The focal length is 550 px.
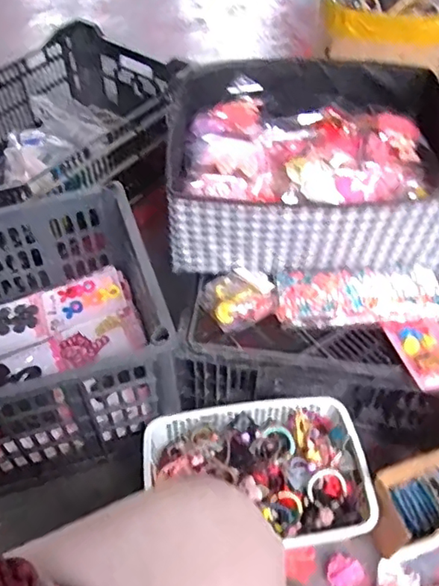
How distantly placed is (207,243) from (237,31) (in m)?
1.247

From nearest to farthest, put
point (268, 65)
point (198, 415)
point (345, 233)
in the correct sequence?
point (345, 233), point (198, 415), point (268, 65)

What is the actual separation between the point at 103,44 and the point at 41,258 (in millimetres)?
639

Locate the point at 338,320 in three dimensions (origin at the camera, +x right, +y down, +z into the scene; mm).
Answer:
(164, 38, 774)

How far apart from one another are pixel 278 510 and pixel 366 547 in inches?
5.79

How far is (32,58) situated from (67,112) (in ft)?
0.519

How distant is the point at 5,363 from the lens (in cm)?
89.3

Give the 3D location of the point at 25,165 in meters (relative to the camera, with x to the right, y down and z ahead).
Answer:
(-0.433, -0.284, 1.205)

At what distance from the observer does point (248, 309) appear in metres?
0.771

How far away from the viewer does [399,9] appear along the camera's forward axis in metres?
1.265

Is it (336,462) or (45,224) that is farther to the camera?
(45,224)

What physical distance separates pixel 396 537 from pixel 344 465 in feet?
0.384

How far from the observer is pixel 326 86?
0.936 meters

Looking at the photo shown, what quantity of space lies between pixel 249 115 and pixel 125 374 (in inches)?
18.71

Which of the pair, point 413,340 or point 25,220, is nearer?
point 413,340

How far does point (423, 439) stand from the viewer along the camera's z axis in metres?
0.820

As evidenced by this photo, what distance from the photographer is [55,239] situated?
92.6 cm

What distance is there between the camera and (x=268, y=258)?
80.1 cm

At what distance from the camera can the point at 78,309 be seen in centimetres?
94.1

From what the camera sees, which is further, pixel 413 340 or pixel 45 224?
pixel 45 224

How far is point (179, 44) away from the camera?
5.688 feet

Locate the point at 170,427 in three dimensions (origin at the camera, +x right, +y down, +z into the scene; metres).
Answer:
(-0.073, 0.198, 0.811)

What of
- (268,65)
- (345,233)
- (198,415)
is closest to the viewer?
(345,233)
